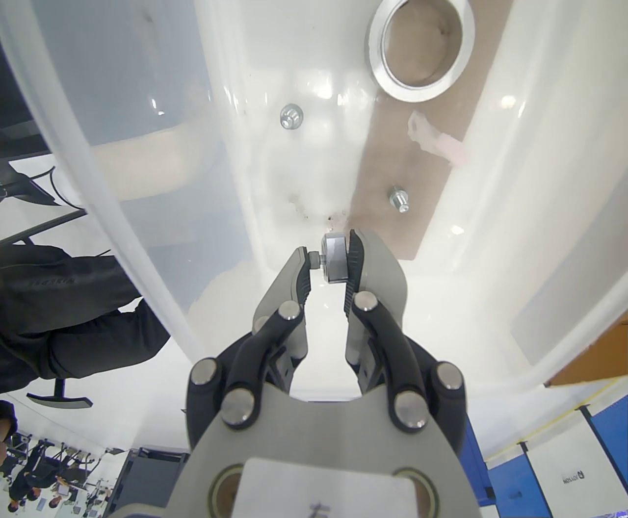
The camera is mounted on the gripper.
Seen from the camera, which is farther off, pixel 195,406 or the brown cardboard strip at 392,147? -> I think the brown cardboard strip at 392,147.
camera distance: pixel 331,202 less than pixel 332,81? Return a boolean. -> false
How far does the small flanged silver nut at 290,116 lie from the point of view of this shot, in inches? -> About 5.1 inches.
